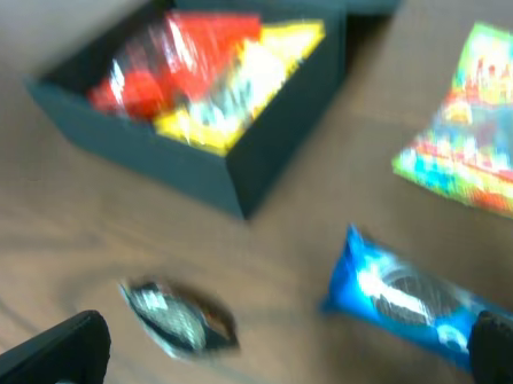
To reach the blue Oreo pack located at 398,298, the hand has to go right.
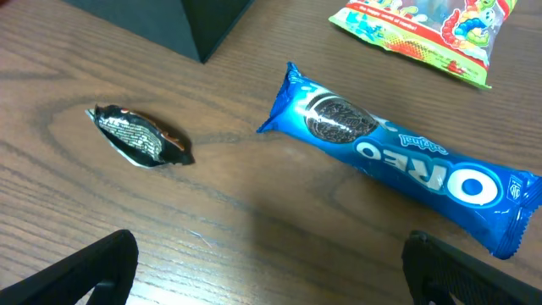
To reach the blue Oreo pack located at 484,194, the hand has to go right.
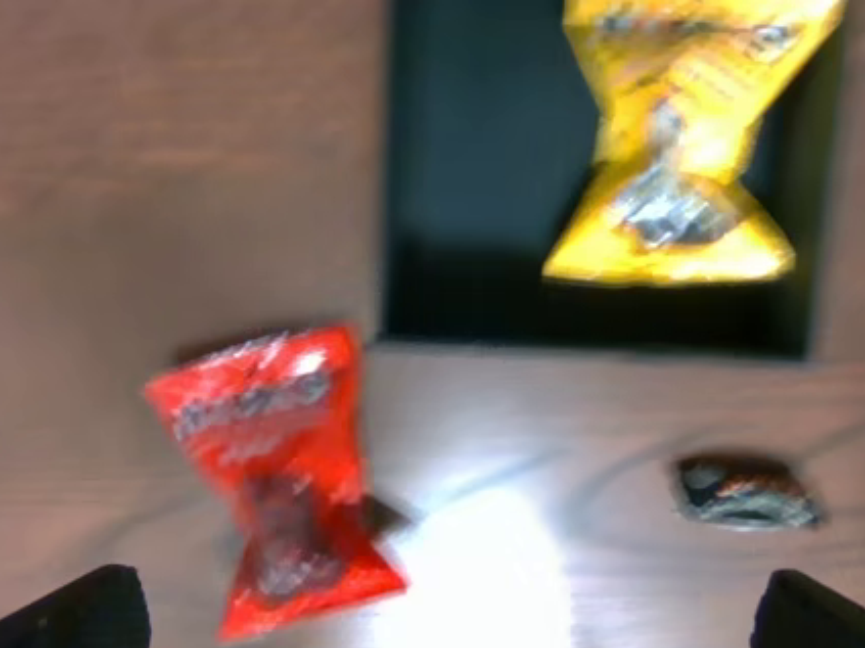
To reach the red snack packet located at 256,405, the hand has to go left.
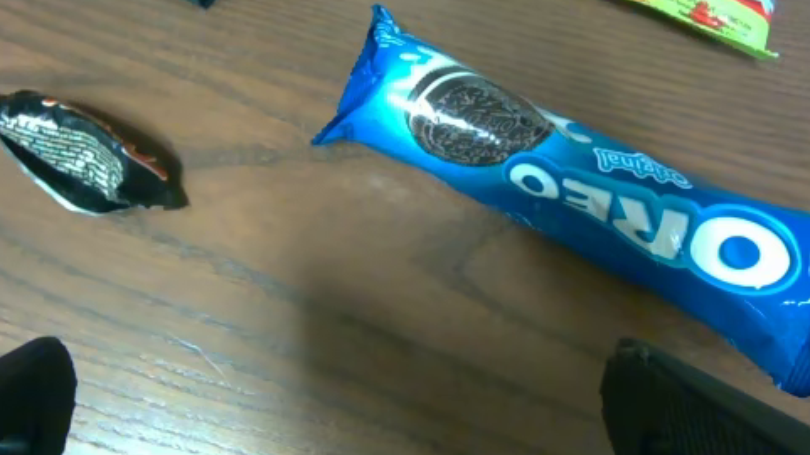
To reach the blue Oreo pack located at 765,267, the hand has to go right.
